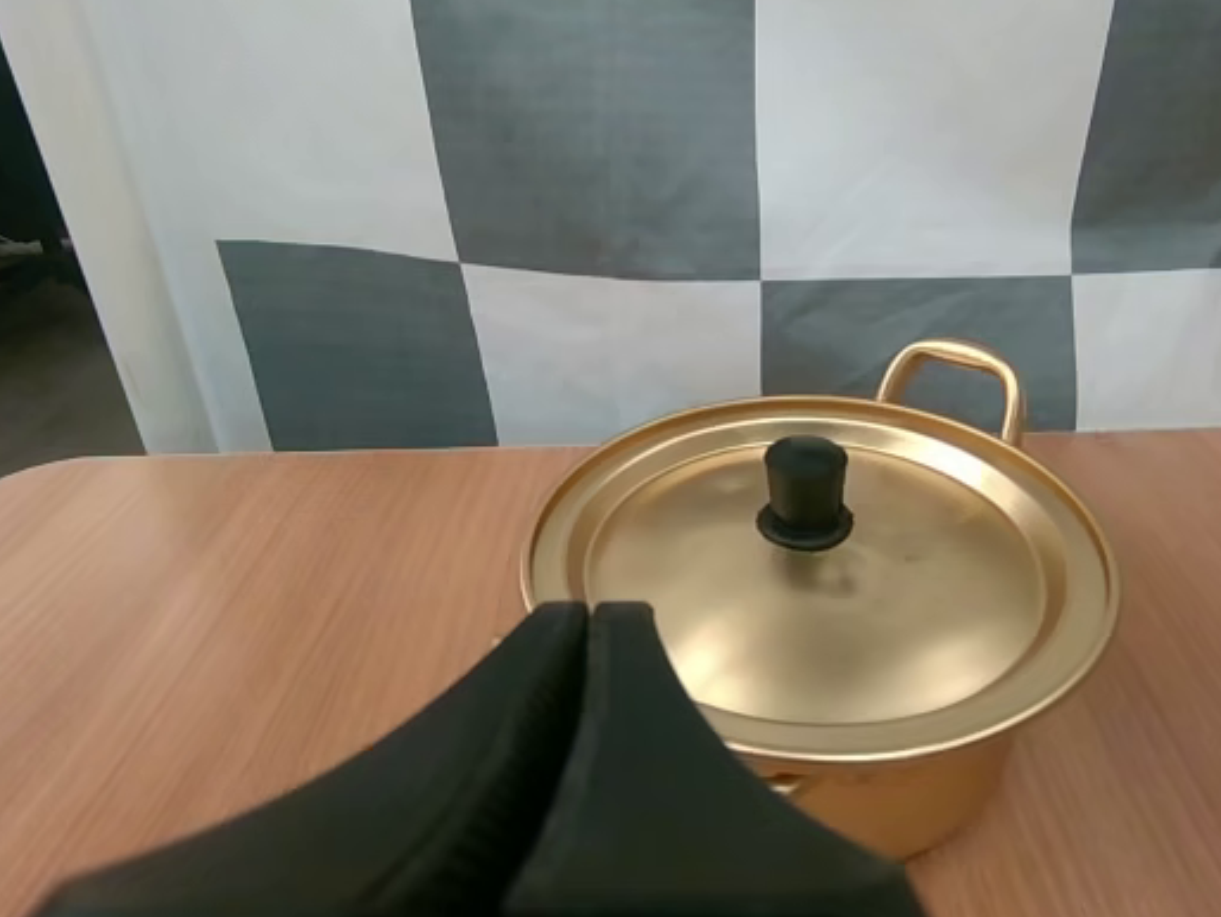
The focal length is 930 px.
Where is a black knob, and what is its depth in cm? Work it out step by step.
Pixel: (806, 516)
Edges: (805, 435), (805, 549)
Size in pixels = 549 - 435 = 114 px
Actual size ≈ 3.2 cm
Distance from the camera = focal length × actual size / size in pixels = 930 × 3.2 / 114 = 26.1 cm
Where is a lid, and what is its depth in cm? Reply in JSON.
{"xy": [875, 585], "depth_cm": 25.0}
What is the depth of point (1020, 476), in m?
0.299
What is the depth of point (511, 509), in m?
0.418
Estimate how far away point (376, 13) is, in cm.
41.9
